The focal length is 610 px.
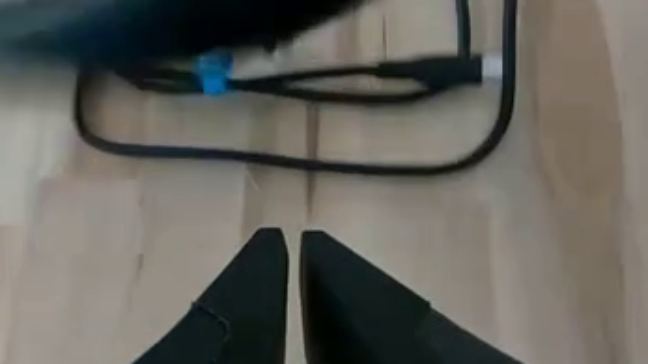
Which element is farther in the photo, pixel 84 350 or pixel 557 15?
pixel 557 15

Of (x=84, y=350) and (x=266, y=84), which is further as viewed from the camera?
(x=266, y=84)

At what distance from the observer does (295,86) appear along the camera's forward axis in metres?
0.241

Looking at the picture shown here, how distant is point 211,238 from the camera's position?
22.3cm

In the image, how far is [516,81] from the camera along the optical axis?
236 mm

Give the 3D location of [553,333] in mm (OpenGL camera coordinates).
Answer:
(71, -47, -206)

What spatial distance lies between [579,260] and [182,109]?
0.154 meters

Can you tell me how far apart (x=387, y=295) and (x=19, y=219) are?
20.0cm

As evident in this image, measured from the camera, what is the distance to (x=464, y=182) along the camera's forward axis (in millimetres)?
224

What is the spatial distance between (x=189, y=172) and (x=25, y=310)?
0.267 feet

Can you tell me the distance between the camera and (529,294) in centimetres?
21.0

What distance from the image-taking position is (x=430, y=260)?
216mm

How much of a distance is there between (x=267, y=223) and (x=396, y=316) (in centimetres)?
15.3

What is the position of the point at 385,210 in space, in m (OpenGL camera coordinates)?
(0.021, -0.010, -0.223)

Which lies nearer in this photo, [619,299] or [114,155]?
[619,299]

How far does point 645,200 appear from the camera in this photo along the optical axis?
21.8 cm

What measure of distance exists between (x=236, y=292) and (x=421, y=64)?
0.586ft

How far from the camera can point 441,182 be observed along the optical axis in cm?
22.5

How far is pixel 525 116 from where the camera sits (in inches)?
9.08

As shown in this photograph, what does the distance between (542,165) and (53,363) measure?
0.188 m

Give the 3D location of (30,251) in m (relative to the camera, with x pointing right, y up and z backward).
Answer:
(-0.115, -0.028, -0.226)
